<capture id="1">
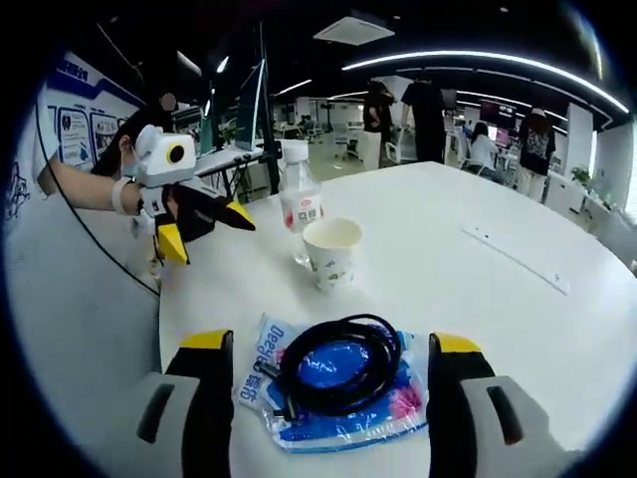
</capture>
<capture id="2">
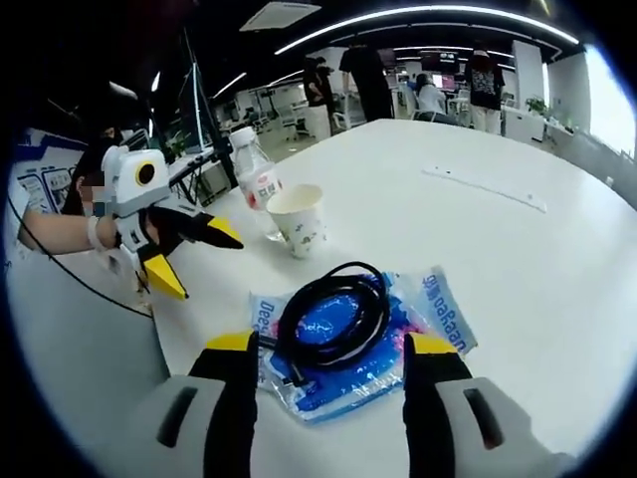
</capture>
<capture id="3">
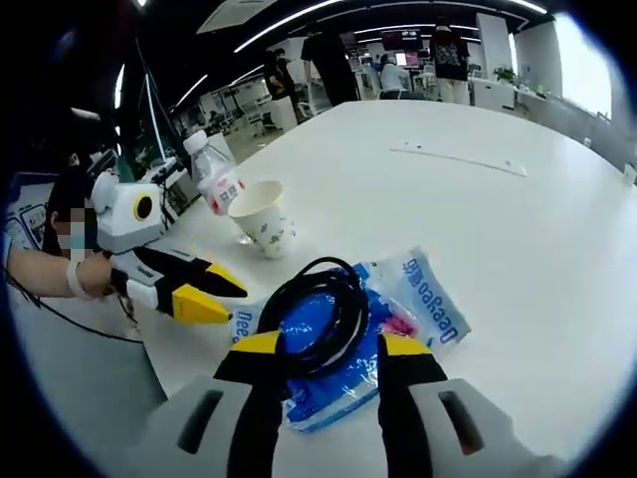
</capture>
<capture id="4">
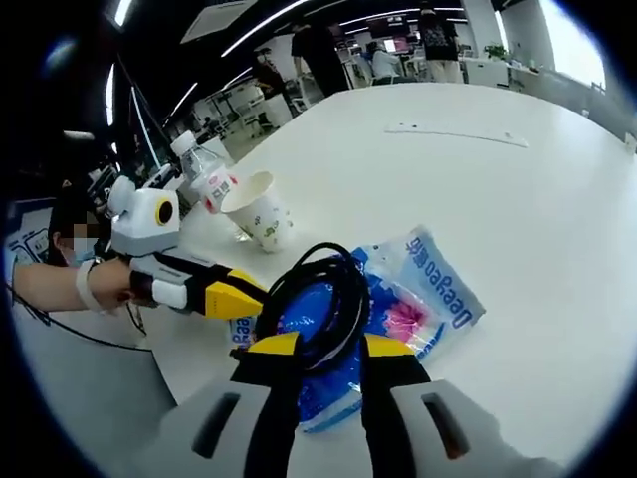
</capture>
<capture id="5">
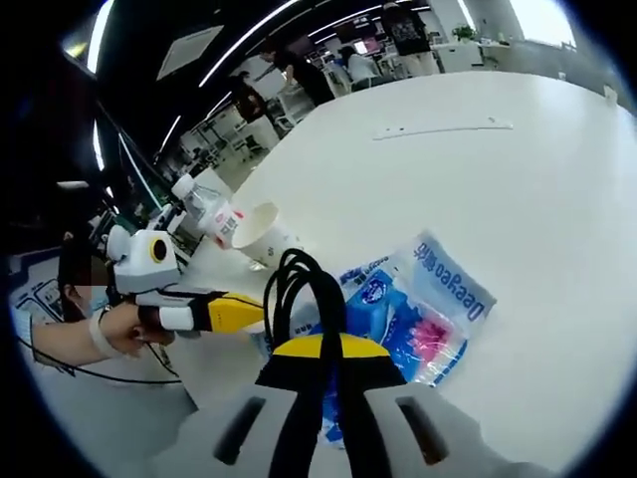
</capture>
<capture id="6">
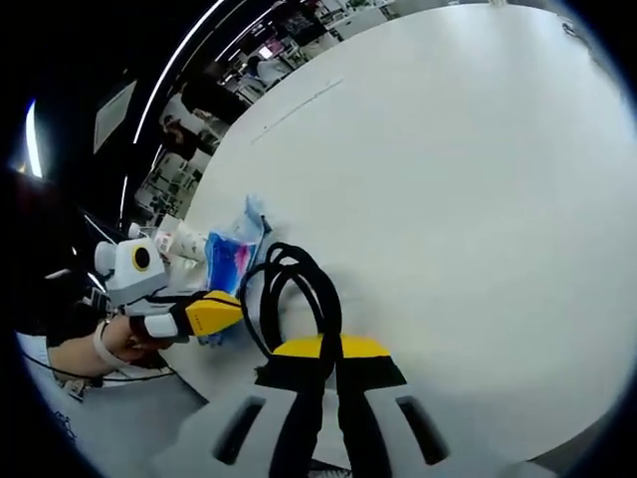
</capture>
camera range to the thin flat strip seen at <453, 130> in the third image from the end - 0.31 m
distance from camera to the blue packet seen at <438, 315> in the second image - 0.17 m
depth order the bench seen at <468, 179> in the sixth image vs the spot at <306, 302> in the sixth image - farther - The spot at <306, 302> in the sixth image
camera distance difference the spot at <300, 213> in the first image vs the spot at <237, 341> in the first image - 0.06 m
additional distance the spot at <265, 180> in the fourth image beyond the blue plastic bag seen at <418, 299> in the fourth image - 0.08 m
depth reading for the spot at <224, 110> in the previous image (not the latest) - 4.02 m
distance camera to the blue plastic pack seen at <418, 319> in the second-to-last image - 0.14 m
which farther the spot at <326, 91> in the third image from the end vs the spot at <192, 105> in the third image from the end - The spot at <192, 105> in the third image from the end
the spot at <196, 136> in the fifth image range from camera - 4.18 m
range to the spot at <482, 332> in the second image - 0.15 m
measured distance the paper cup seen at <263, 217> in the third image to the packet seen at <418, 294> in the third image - 0.17 m
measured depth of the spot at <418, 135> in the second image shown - 0.63 m
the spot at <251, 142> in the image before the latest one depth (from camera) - 3.95 m
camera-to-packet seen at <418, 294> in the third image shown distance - 0.17 m
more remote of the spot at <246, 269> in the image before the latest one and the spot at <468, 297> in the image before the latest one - The spot at <246, 269> in the image before the latest one
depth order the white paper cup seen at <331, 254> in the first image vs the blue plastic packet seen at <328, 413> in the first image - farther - The white paper cup
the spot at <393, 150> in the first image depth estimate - 2.71 m
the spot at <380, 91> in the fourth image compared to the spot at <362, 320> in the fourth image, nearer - The spot at <362, 320> in the fourth image
